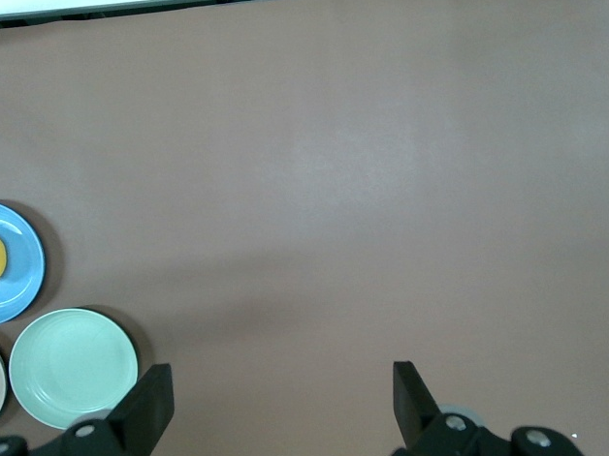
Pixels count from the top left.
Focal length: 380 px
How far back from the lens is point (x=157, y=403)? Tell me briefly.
Estimated at 5.3 inches.
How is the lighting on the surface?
Soft, with a faint glare
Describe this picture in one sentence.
A robot's black gripper fingers reach over a plain greyish-brown surface, with a few round plates or dishes along the left side.
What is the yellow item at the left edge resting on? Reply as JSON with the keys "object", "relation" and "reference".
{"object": "yellow item", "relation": "on", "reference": "blue plate"}
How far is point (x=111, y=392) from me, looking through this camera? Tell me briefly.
Maybe 24.0 inches.
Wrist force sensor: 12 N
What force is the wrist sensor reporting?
12 N
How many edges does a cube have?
Twelve
